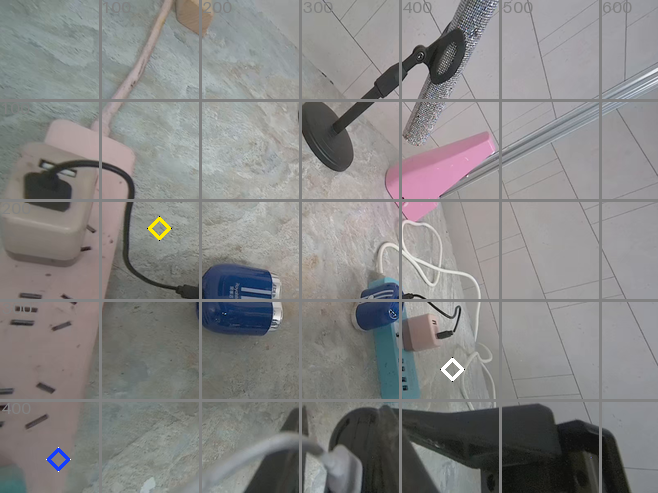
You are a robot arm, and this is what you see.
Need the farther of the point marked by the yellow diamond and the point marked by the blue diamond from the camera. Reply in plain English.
The point marked by the yellow diamond.

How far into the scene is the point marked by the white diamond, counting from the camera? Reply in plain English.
Estimated at 54.4 cm.

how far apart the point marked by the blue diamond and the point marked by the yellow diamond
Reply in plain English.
It comes to 14.9 cm.

